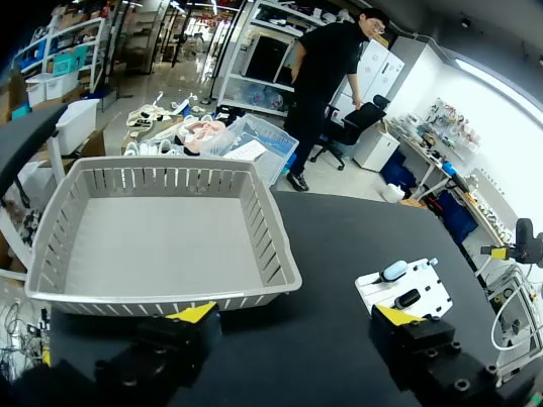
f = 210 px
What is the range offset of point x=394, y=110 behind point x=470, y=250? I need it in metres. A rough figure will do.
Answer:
approximately 1.05m
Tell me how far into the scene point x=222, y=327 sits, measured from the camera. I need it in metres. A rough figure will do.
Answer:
approximately 0.23m
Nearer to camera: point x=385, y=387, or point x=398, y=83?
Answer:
point x=385, y=387
